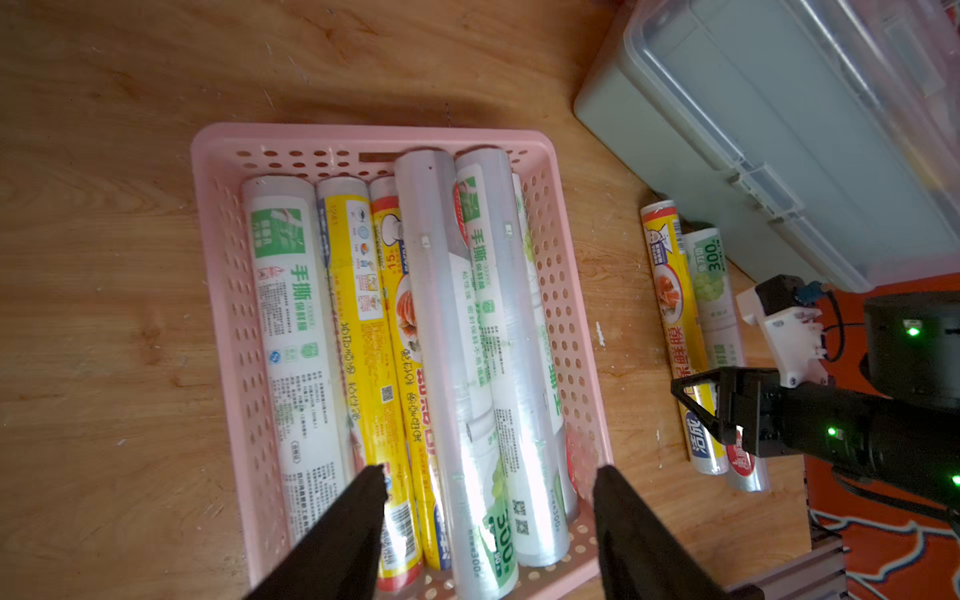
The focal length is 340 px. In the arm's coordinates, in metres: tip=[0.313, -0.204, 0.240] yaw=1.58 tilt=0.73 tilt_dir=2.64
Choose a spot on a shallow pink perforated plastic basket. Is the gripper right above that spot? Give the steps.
Shallow pink perforated plastic basket: pixel (238, 151)
Where the gripper would land: (389, 395)
Gap right in the image: about -0.105 m
Gap up in the image: about 0.149 m
Image right, in the arm's axes = (cos(yaw), sin(yaw)) = (cos(1.58), sin(1.58)) = (-0.009, 1.000)
Image up, in the arm's axes = (-sin(yaw), cos(yaw)) = (-1.000, -0.009)
Move = gap right * image right + gap up * image up = -0.105 * (-0.009, 1.000) + 0.149 * (-1.000, -0.009) = (-0.148, -0.106) m
New position = tip + move = (0.313, -0.204) + (-0.148, -0.106) = (0.165, -0.310) m
Distance to move = sqrt((-0.148)^2 + (-0.106)^2) = 0.182 m
Lined up (within 0.02 m)? 0.182 >= 0.02, so no
